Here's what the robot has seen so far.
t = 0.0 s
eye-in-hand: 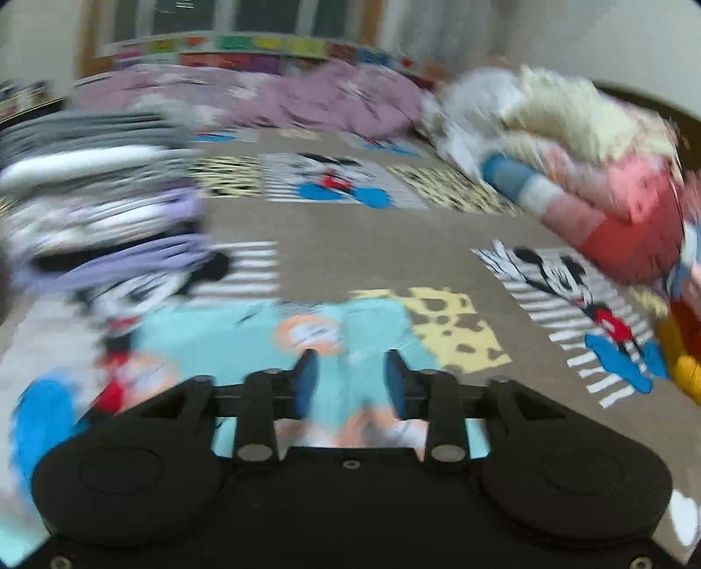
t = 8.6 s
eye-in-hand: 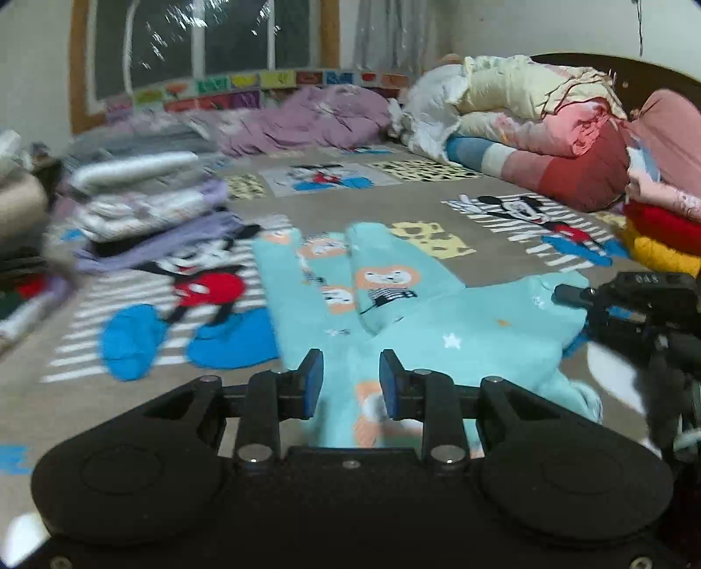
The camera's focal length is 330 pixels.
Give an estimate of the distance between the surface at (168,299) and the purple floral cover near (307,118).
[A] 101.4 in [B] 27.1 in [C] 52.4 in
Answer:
[C] 52.4 in
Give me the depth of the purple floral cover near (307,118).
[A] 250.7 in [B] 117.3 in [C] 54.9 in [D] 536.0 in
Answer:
[C] 54.9 in
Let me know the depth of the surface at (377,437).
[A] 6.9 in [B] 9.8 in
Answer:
[A] 6.9 in
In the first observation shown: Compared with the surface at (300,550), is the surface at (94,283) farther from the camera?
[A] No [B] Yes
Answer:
[B] Yes
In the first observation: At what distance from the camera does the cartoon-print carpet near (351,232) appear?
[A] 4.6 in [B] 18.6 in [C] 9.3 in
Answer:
[B] 18.6 in
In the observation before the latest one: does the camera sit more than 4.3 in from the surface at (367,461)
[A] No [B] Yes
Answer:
[A] No
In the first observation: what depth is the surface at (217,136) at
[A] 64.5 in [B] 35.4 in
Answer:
[B] 35.4 in
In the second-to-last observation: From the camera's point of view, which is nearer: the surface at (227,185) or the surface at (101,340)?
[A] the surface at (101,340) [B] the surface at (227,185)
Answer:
[A] the surface at (101,340)
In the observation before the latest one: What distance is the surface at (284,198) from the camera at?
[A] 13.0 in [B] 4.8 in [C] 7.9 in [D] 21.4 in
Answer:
[D] 21.4 in
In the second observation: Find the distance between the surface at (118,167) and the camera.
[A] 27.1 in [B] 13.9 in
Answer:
[B] 13.9 in
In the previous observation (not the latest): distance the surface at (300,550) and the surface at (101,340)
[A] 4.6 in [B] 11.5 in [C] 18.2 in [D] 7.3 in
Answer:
[B] 11.5 in
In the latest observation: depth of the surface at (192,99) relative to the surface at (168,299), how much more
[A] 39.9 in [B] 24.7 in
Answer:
[A] 39.9 in
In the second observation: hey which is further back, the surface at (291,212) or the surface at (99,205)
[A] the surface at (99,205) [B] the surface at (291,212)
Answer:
[B] the surface at (291,212)
